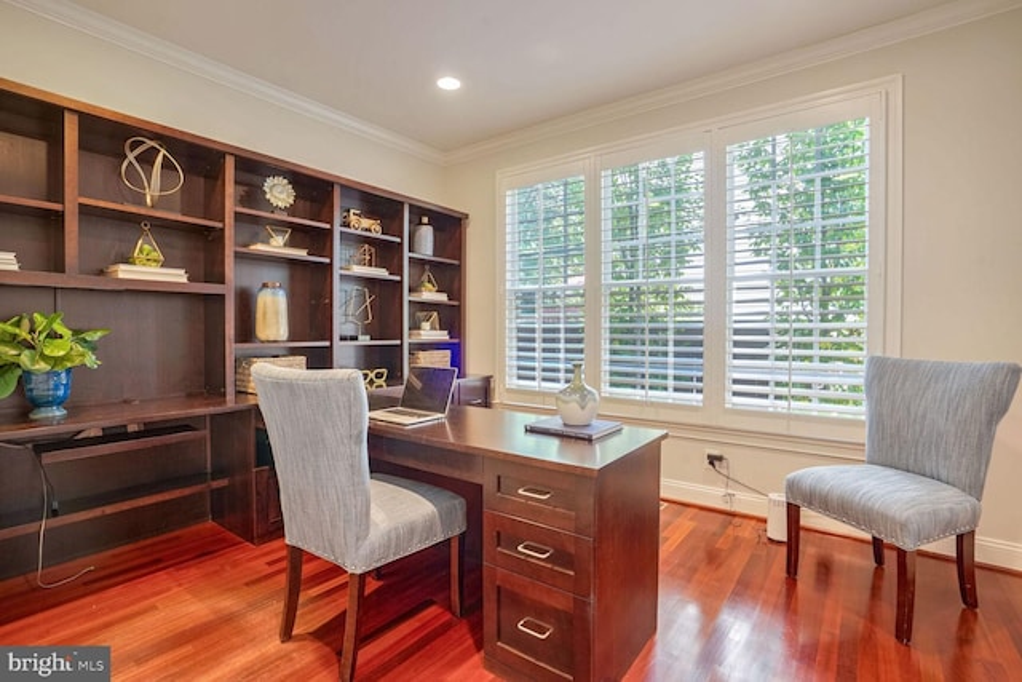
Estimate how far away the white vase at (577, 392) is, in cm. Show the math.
Edge pixels: (577, 361), (577, 426)
Real size ≈ 24.7 cm
Apparent size = 426 - 361 = 65 px
Focal length ≈ 500 px
Distance = focal length * real size / apparent size = 500 * 24.7 / 65 = 190.0 cm
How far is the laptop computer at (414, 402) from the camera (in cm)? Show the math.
Edge pixels: (370, 410), (449, 409)
Real size ≈ 34.5 cm
Apparent size = sqrt((449 - 370)^2 + (410 - 409)^2) = 79 px
Distance = focal length * real size / apparent size = 500 * 34.5 / 79 = 218.4 cm
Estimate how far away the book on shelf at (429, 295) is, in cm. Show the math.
Edge pixels: (409, 294), (448, 296)
Real size ≈ 31.4 cm
Apparent size = sqrt((448 - 409)^2 + (296 - 294)^2) = 39 px
Distance = focal length * real size / apparent size = 500 * 31.4 / 39 = 402.6 cm
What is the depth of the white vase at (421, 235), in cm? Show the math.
Edge pixels: (423, 215), (423, 255)
Real size ≈ 31.7 cm
Apparent size = 255 - 215 = 40 px
Distance = focal length * real size / apparent size = 500 * 31.7 / 40 = 396.2 cm
